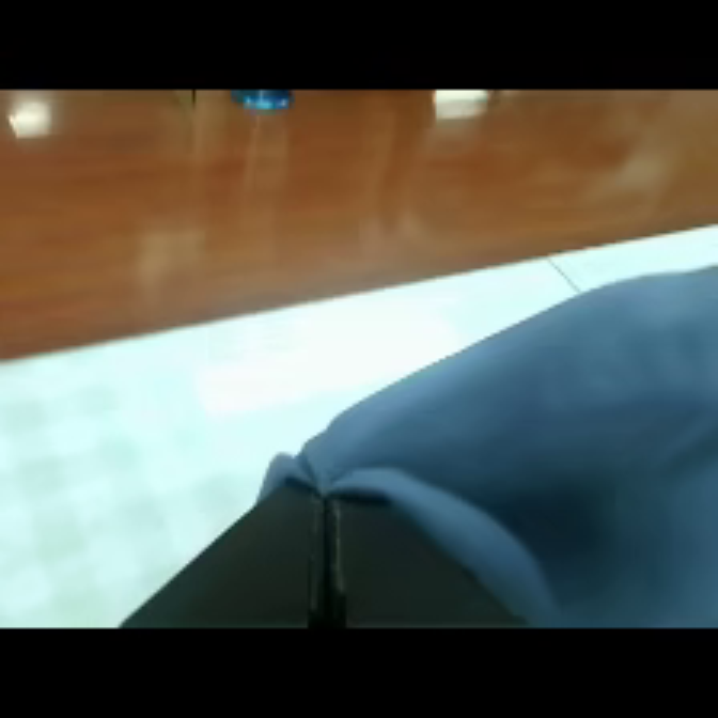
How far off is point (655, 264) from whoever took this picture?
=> Roughly 118.3 centimeters from the viewpoint.
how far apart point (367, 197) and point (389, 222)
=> I'd say 6.1 centimeters.
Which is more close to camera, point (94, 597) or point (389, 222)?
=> Point (94, 597).
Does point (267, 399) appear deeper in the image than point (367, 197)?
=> No.
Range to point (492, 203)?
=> It's 120.8 centimeters away.
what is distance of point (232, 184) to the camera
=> The depth is 110.9 centimeters.
